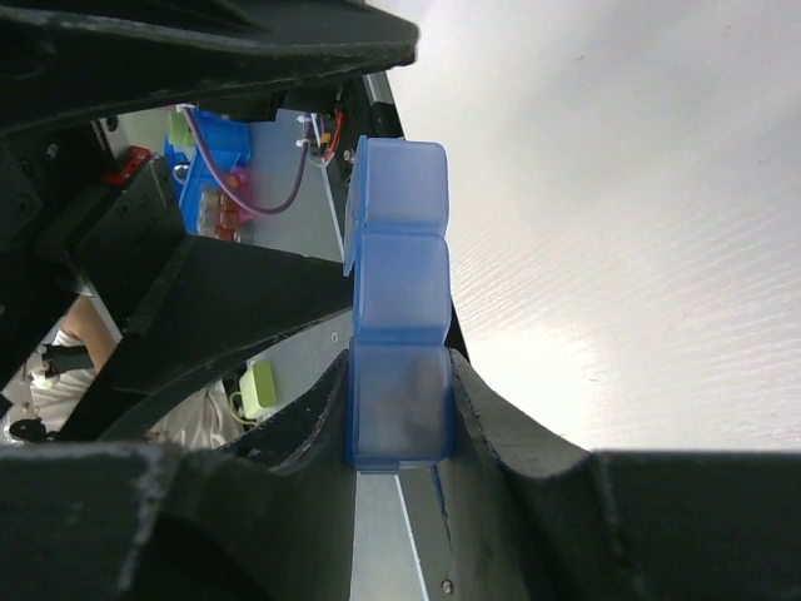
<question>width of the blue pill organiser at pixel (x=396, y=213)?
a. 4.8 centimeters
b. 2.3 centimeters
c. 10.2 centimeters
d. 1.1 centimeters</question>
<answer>b</answer>
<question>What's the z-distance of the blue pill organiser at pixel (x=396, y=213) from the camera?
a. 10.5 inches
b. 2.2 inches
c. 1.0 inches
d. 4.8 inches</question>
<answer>d</answer>
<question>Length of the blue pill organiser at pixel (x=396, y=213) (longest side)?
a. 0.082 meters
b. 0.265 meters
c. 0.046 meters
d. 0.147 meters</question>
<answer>a</answer>
